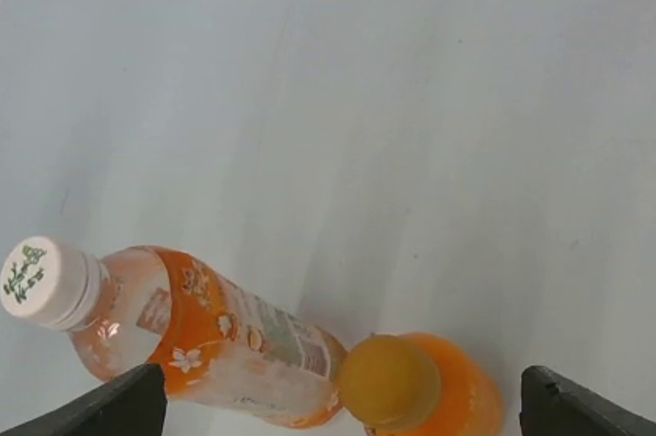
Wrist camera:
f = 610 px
If we only count the gripper's forward direction, how far is the white cap from the fingertips in centimetres? Roughly is fine. Don't use digits.
five centimetres
For the bottle located at (429, 408), what's the left/right correction for the gripper in centimetres? Roughly is fine. Don't use digits.
right by four centimetres
How far must you still advance to be level with the bottle located at (429, 408) in centimetres? Roughly is fine. Don't use digits.
five centimetres
Tell me the sideways distance I'd have to cover to line up with the white cap. Use centimetres. Roughly is fine. Don't use digits.
left by ten centimetres
